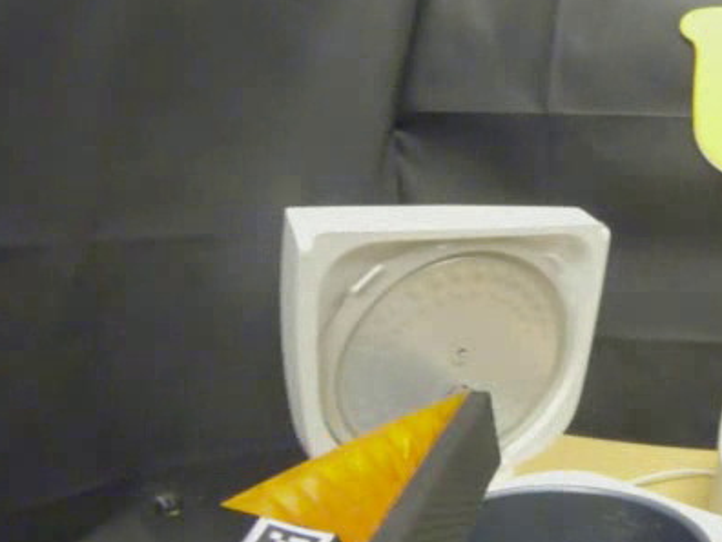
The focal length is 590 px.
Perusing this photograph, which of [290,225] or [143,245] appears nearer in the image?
[290,225]

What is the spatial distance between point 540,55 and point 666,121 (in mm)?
274

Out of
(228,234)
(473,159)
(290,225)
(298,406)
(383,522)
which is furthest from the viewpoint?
(473,159)

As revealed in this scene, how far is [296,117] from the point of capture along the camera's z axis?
92.9 centimetres

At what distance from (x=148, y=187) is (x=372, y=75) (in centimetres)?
50.0

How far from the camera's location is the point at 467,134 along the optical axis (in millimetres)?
1019

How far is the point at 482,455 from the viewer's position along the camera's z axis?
15.0 centimetres

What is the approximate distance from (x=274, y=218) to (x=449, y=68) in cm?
46.5

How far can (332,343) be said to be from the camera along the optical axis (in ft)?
1.245

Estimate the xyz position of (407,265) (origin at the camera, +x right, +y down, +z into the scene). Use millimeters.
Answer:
(30, -4, 378)

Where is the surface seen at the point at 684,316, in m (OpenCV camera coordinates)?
(0.499, 0.100, 0.822)

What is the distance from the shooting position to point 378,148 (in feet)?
3.502

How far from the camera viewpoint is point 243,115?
0.861 m

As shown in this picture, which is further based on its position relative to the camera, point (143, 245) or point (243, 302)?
point (243, 302)

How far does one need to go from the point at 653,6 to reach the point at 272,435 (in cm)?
105.1

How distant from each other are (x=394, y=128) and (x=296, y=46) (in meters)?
0.297

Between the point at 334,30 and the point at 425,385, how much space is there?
0.767 meters

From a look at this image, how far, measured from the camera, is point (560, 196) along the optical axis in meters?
0.920

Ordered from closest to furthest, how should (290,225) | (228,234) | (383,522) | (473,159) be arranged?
1. (383,522)
2. (290,225)
3. (228,234)
4. (473,159)

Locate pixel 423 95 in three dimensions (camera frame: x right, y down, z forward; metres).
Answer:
(0.111, -0.376, 1.070)

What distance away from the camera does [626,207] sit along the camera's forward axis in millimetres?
854

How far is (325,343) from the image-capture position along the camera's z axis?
1.234 ft

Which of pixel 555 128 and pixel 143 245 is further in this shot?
pixel 555 128
